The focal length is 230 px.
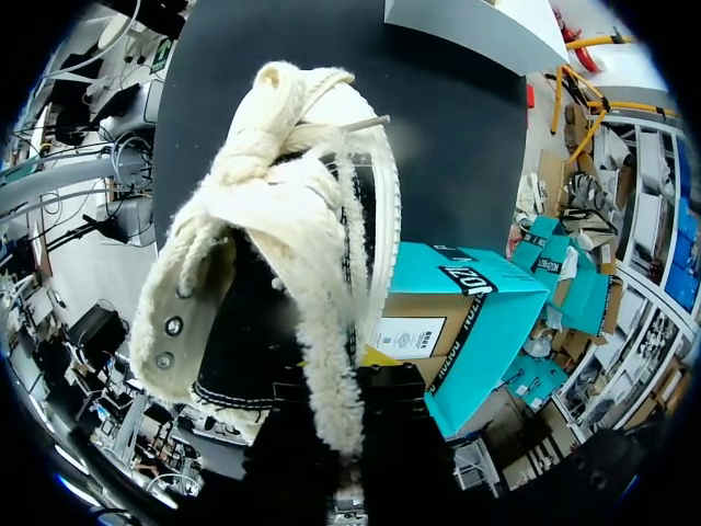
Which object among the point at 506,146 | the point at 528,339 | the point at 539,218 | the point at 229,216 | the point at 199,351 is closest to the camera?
the point at 229,216

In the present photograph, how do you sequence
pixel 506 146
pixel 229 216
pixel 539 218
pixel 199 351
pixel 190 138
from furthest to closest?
pixel 539 218
pixel 506 146
pixel 190 138
pixel 199 351
pixel 229 216

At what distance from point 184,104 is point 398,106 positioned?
1.158 ft

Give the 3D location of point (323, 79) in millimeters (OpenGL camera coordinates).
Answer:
(-14, 91, -88)

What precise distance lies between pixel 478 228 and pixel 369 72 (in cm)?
31.8

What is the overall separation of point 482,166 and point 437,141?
0.311 ft

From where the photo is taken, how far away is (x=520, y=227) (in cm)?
107.8

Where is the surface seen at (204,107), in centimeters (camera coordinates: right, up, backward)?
(-23.5, 24.5, -25.1)

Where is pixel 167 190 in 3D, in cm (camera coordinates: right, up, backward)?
(-32.1, 12.4, -29.2)

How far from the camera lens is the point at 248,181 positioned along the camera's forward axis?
0.073 metres

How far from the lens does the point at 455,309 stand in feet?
1.394

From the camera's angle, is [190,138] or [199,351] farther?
[190,138]

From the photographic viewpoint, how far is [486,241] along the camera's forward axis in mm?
377

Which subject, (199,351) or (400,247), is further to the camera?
(400,247)

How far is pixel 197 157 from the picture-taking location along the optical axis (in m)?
0.282

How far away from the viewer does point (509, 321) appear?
0.318 metres

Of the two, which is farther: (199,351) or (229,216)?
(199,351)

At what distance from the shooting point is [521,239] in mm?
1060

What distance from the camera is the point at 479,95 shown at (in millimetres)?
275

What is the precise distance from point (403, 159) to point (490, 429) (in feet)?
12.031

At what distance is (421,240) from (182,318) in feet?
1.139

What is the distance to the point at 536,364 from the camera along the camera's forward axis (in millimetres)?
1227

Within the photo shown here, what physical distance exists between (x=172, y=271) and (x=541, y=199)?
1644mm
